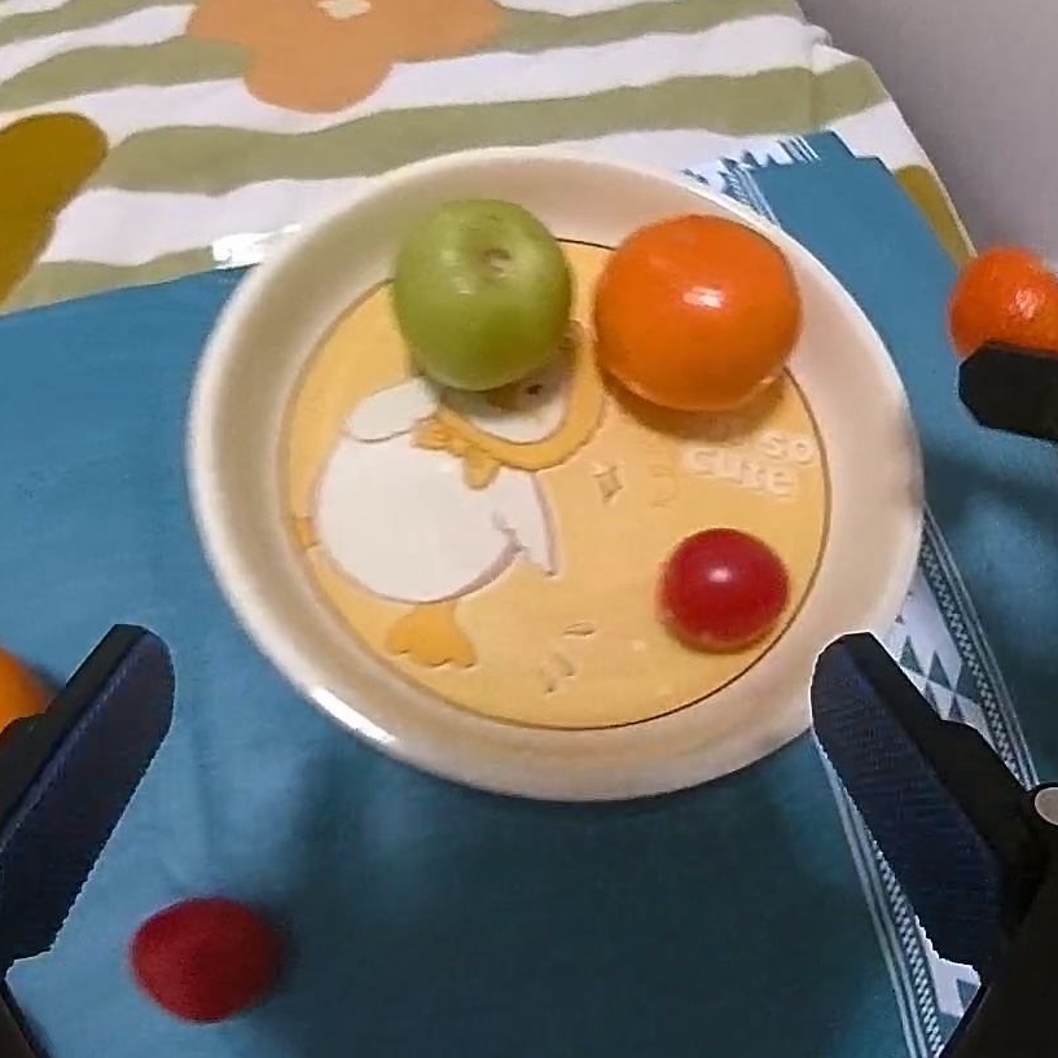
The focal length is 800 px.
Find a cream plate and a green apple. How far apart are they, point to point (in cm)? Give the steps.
Cream plate: at (872, 450), depth ≈ 21.4 cm
Green apple: at (486, 294), depth ≈ 20.3 cm
Gap across the image ≈ 11.9 cm
Depth gap = 21.4 − 20.3 = 1.1 cm
Distance = √(gap across the image² + depth gap²) = √(11.9² + 1.1²) = 12.0 cm
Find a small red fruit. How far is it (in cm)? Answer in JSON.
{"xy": [725, 588], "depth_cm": 18.3}
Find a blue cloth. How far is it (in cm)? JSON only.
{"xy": [503, 980], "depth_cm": 15.6}
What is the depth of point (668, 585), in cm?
19.2
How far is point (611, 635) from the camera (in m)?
0.201
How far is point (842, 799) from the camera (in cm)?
18.4
